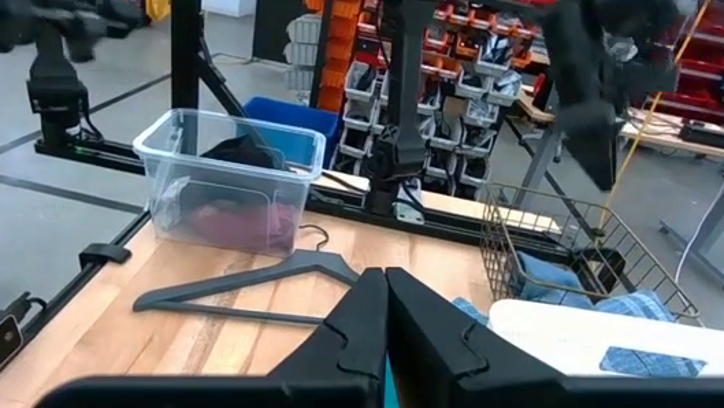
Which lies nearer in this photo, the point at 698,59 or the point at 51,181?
the point at 51,181

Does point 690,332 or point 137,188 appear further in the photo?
point 137,188

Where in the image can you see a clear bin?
(227, 180)

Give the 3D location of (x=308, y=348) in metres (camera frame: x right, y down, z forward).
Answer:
(-0.008, 0.022, 0.065)

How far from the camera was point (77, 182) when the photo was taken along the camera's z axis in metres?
2.598

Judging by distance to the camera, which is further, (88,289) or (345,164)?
(345,164)

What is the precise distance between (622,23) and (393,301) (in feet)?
1.578

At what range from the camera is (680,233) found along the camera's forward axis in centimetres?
342.5

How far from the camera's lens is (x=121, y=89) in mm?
3978

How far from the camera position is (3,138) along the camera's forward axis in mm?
2844

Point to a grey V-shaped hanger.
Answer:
(248, 289)

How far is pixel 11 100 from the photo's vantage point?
334.4 cm

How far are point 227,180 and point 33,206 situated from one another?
2.336 metres

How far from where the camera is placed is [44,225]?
2.165 meters

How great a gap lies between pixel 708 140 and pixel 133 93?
4356mm

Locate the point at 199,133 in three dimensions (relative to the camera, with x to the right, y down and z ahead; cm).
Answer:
(-28.3, -12.2, 74.8)

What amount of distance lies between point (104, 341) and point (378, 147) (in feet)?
1.623

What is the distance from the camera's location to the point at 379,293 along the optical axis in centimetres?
8.6

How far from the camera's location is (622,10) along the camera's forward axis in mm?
440
